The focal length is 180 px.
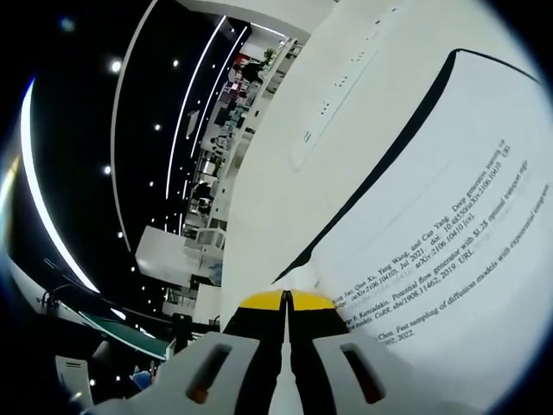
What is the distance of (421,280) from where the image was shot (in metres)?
0.057

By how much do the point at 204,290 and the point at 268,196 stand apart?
1.588m

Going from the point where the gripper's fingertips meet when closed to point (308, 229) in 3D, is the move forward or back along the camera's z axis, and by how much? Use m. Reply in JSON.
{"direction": "forward", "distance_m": 0.049}

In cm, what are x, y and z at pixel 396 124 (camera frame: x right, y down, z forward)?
(7.9, -6.1, 10.0)

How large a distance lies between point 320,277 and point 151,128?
4620 millimetres

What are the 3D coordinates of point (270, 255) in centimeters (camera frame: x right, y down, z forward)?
(-1.8, 5.9, 24.1)

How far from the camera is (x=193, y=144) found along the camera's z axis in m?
5.269

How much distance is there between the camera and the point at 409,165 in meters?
0.079

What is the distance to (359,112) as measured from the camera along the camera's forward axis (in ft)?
0.469

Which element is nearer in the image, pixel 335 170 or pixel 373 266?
pixel 373 266

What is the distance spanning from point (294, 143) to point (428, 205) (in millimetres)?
243

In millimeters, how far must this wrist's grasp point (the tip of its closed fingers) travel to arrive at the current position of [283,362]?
81

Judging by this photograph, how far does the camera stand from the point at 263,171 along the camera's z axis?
1.366ft

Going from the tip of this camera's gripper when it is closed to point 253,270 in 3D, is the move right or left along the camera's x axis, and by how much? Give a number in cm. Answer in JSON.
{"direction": "left", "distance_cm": 5.4}

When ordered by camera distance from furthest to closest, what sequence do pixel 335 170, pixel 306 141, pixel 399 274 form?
pixel 306 141
pixel 335 170
pixel 399 274

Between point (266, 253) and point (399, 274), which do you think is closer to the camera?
point (399, 274)

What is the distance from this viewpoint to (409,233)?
7.0 centimetres

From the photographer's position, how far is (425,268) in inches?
2.27

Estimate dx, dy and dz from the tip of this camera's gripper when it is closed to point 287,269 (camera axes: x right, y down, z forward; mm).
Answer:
(0, 0, 64)

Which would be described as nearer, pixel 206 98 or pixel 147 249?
pixel 147 249

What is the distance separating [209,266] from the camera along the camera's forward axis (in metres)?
3.625

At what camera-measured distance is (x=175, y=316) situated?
385 mm

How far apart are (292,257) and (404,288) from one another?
0.132 metres

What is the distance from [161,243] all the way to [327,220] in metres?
4.732

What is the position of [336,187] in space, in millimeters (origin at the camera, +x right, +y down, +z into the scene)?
(45, -21, 151)

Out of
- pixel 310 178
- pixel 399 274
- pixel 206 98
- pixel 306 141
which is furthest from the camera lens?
pixel 206 98

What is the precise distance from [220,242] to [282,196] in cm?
301.7
